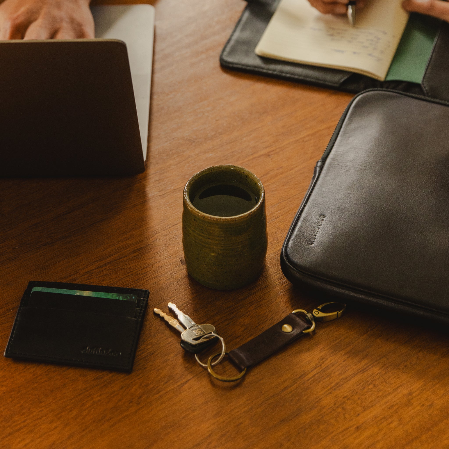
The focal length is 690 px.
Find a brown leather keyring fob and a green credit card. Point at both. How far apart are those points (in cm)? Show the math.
Brown leather keyring fob: pixel (277, 338), depth ≈ 54.3 cm
Green credit card: pixel (88, 293), depth ≈ 56.7 cm
Difference across the image ≈ 15.8 cm
Depth difference = 56.7 - 54.3 = 2.4 cm
Total distance = √(difference across the image² + depth difference²) = √(15.8² + 2.4²) = 16.0 cm
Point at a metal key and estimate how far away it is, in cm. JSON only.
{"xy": [189, 331], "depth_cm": 54.1}
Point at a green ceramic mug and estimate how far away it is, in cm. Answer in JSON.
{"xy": [221, 233], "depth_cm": 51.9}
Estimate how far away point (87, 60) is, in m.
0.57
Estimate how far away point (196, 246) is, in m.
0.54
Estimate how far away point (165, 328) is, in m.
0.56
